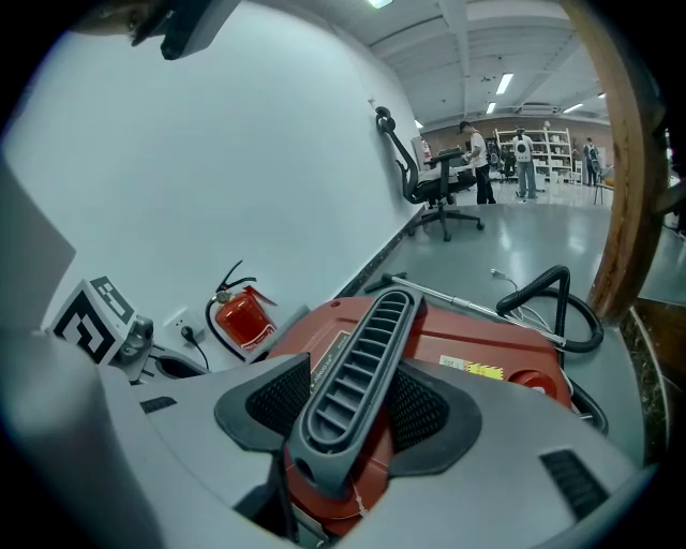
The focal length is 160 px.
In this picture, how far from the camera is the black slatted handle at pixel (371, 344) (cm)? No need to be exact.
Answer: about 10 centimeters
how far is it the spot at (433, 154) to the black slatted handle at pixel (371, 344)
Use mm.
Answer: about 1871 millimeters
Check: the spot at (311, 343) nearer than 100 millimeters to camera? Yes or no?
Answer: no
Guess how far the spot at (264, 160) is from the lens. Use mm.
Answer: about 496 millimeters
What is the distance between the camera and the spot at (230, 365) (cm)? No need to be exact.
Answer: about 45 centimeters
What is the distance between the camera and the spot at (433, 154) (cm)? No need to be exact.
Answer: about 124 centimeters
